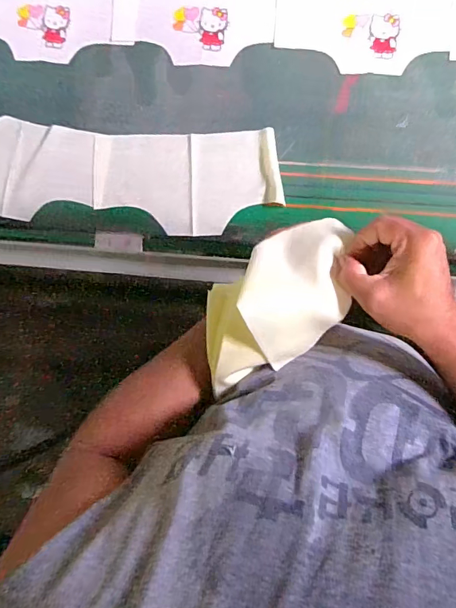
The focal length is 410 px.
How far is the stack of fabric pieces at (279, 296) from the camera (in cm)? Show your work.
Edge pixels: (206, 329), (353, 233)
True span ≈ 16.7 cm
Span in the image = √((353 - 206)² + (329 - 233)²) = 176 px
Depth = focal length × true span / span in the image = 410 × 16.7 / 176 = 38.9 cm
